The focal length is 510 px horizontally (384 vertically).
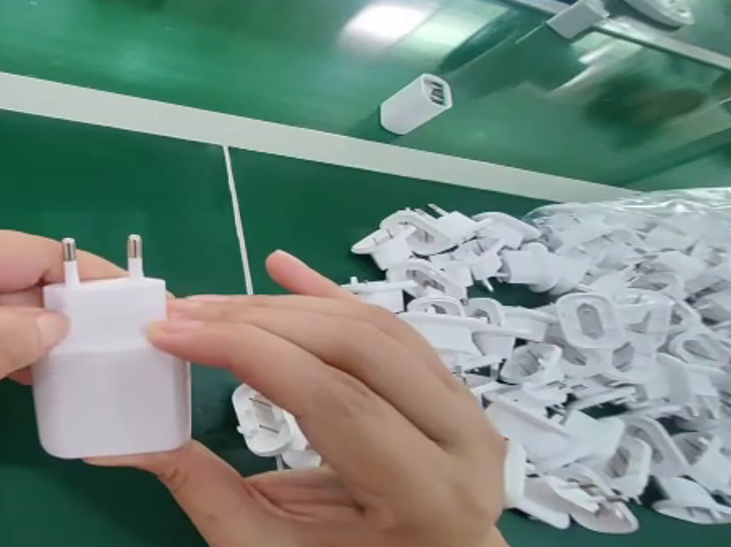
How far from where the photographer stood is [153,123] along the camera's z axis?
320 mm

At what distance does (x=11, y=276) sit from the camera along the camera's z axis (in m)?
0.117

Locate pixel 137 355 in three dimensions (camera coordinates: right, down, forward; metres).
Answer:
(-0.057, 0.031, 0.133)

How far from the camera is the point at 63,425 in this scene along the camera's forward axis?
13.0 centimetres

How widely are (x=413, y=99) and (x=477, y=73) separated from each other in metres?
0.715

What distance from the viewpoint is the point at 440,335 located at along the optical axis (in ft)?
1.167

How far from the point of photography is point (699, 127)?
5.738ft

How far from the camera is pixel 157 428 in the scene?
14.4cm

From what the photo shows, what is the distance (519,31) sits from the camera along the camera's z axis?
3.436ft

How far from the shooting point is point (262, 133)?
0.388 m

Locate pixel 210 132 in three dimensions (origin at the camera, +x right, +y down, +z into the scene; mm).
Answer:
(-97, -131, 353)

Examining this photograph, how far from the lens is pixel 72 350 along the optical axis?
125 mm

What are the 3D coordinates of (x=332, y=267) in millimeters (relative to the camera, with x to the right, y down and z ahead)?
(-20, -5, 370)
